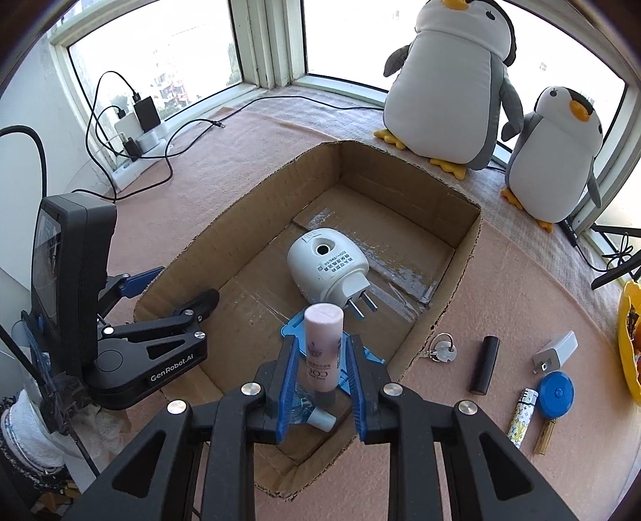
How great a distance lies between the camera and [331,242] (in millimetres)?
177

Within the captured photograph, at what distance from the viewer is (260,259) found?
23.1 cm

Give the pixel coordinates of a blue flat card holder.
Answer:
(295,331)

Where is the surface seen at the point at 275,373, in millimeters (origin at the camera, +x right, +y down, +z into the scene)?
(-17, 35, 86)

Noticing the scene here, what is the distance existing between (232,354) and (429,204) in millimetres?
224

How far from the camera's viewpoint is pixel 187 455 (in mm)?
50

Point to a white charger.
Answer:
(555,351)

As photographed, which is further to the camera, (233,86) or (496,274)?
(233,86)

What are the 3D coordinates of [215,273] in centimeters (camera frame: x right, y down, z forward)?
(-9.3, -0.5, 20.3)

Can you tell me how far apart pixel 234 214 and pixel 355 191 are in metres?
0.141

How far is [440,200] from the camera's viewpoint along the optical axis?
203mm

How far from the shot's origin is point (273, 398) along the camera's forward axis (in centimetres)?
7.3

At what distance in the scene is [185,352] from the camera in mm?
126

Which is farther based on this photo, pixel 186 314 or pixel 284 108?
pixel 284 108

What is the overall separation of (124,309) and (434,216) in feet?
1.130

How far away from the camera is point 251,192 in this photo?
0.631 feet

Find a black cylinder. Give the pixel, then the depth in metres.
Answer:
[485, 363], 0.167 metres

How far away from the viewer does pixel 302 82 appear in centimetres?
44.7

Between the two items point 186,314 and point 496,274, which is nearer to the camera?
point 186,314

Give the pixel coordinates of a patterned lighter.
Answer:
(521, 417)

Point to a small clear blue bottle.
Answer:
(317, 417)

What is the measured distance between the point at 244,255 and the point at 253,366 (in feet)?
0.331

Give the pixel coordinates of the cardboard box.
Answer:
(461, 257)
